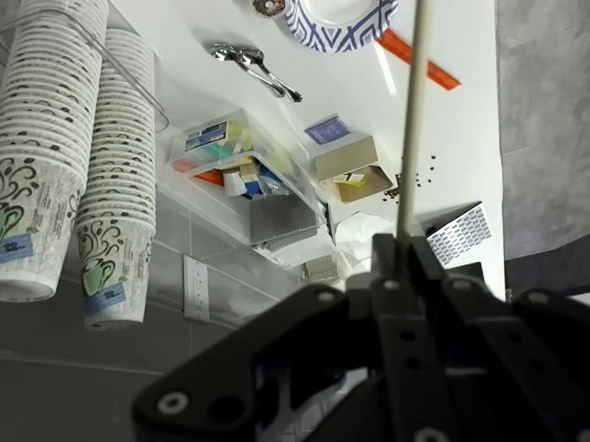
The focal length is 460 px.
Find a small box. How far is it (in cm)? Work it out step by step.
Position in the image: (357, 160)
Endpoints: (323, 184), (386, 159)
Size in pixels = √((386 - 323)² + (184 - 159)²) = 68 px
Real size ≈ 14.5 cm
Distance = focal length × real size / size in pixels = 460 × 14.5 / 68 = 98.1 cm
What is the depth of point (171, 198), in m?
0.827
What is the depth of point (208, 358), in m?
0.097
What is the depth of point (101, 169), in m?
0.528
